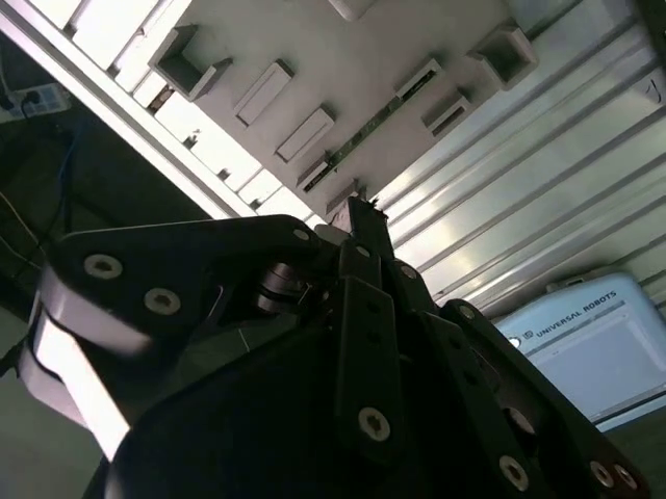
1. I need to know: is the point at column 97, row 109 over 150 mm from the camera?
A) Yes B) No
A) Yes
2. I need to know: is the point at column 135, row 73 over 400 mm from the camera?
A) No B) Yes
A) No
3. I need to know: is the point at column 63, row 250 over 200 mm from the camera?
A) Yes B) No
B) No
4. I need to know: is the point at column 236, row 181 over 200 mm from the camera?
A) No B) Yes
B) Yes
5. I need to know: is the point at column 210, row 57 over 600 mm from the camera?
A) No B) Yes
A) No
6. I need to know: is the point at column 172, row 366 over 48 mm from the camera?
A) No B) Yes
B) Yes
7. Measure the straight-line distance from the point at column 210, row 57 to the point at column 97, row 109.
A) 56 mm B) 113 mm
B) 113 mm
